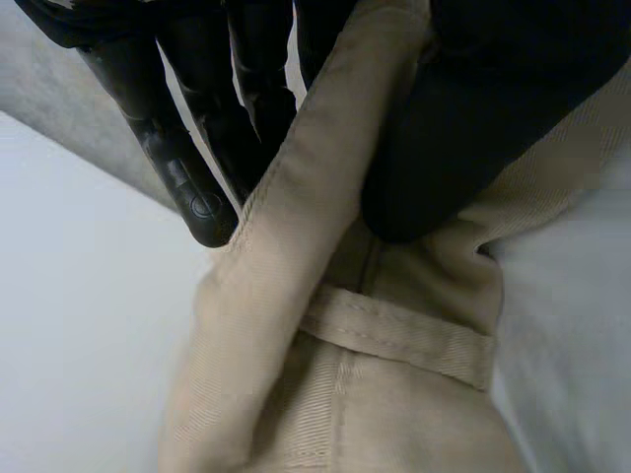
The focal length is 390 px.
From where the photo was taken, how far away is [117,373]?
396 mm

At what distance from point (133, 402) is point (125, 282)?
12.6cm

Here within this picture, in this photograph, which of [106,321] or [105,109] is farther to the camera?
[105,109]

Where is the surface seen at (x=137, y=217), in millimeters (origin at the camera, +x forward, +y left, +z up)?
(460, 214, 27)

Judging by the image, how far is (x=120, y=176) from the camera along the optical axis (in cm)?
48.9

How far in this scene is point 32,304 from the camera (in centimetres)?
37.5

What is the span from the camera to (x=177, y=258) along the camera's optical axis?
0.460m

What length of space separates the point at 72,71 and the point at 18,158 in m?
0.118

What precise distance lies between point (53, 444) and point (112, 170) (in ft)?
1.009

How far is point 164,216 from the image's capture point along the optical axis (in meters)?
0.480

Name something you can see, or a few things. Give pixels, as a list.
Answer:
- beige cloth (325, 394)

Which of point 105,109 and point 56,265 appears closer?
point 56,265

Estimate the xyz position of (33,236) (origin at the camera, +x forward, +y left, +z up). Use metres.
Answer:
(0.400, 0.296, 0.003)

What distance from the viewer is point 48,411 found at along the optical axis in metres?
0.363

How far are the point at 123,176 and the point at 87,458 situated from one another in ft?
1.037

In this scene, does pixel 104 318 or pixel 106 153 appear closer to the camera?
pixel 104 318

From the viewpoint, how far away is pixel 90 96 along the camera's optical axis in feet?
1.504

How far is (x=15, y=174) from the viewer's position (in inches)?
16.63
